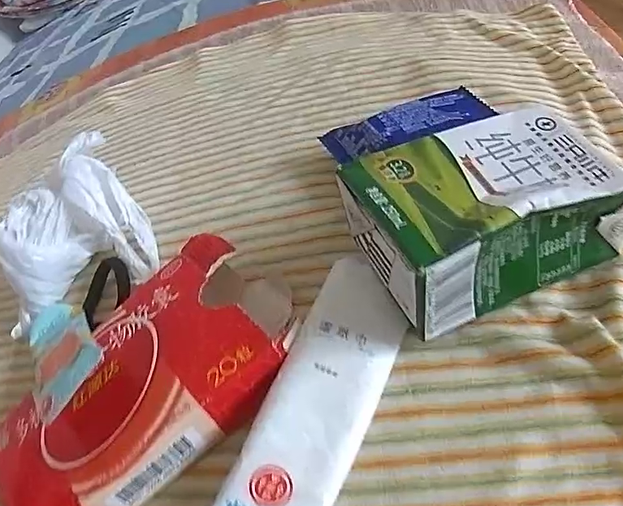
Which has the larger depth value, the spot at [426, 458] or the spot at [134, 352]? It's the spot at [134, 352].
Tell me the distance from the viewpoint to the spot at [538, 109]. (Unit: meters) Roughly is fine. Around 0.21 meters.
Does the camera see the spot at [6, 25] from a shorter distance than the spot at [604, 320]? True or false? false
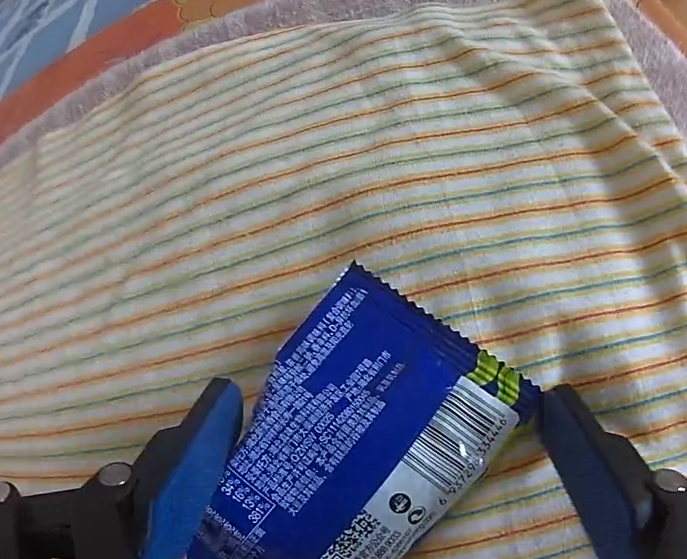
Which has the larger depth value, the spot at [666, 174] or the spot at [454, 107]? It's the spot at [454, 107].
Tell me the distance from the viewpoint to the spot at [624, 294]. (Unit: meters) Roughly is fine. Around 0.12 meters.
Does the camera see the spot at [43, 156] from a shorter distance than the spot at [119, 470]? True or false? false
